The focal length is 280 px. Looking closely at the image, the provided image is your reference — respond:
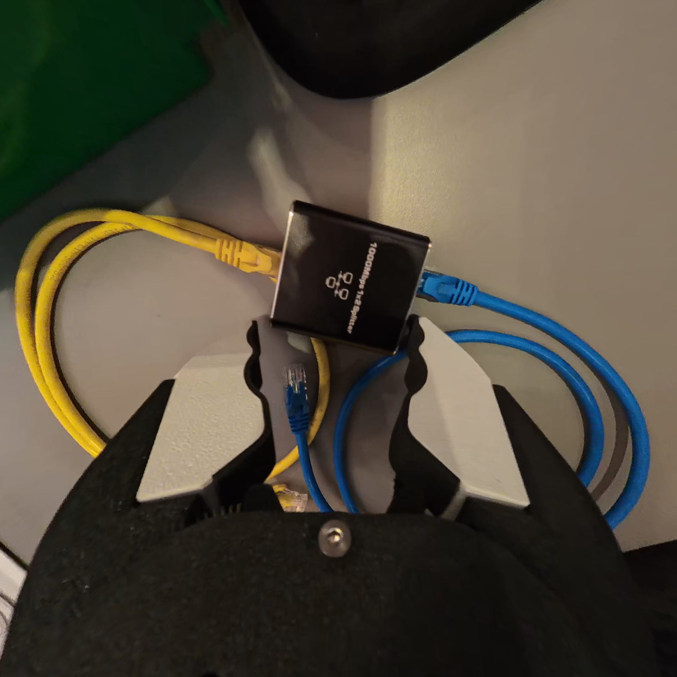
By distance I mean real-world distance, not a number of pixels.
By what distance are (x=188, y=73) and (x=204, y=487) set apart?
0.459 ft

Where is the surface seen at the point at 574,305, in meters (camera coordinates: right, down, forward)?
(0.112, -0.016, 0.135)

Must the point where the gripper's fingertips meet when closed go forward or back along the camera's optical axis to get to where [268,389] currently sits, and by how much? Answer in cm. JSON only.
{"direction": "forward", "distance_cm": 2.0}

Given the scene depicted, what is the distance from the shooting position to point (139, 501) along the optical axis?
0.190ft

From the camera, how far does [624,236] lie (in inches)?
4.87

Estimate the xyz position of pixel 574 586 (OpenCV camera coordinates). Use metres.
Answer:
(0.039, 0.041, 0.047)

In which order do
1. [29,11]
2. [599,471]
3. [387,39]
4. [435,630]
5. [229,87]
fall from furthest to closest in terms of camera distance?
[599,471] > [229,87] > [387,39] > [29,11] > [435,630]

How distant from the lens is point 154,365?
16.6 cm

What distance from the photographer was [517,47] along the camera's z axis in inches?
4.20

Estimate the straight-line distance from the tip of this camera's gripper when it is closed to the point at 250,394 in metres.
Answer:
0.070

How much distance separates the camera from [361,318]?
0.124 metres

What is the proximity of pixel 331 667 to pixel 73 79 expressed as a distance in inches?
6.02

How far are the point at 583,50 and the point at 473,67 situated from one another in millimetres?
39

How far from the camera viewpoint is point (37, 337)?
0.522 feet

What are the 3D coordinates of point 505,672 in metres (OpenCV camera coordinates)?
(0.022, 0.043, 0.037)

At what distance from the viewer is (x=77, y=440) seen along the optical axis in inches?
7.07

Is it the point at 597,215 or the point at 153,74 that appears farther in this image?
the point at 597,215

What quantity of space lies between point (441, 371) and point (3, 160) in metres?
0.175

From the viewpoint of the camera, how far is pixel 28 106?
8.7cm

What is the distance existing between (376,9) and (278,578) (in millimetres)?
155

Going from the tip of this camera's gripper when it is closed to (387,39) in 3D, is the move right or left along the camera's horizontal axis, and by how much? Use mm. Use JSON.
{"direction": "right", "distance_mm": 18}

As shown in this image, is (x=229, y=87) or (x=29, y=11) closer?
(x=29, y=11)

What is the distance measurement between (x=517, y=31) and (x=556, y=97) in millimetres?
28

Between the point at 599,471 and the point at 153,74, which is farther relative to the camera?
the point at 599,471

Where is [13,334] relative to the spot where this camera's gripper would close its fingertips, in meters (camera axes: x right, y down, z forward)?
(-0.190, 0.006, 0.023)

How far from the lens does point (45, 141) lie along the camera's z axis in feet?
0.343

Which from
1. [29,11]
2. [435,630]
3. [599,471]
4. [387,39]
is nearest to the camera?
[435,630]
